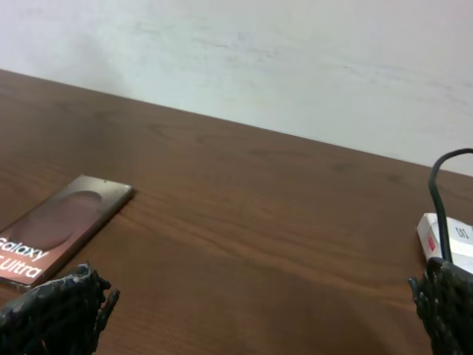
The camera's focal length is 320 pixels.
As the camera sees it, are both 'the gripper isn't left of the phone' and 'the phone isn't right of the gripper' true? Yes.
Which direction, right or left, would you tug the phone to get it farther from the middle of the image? Left.
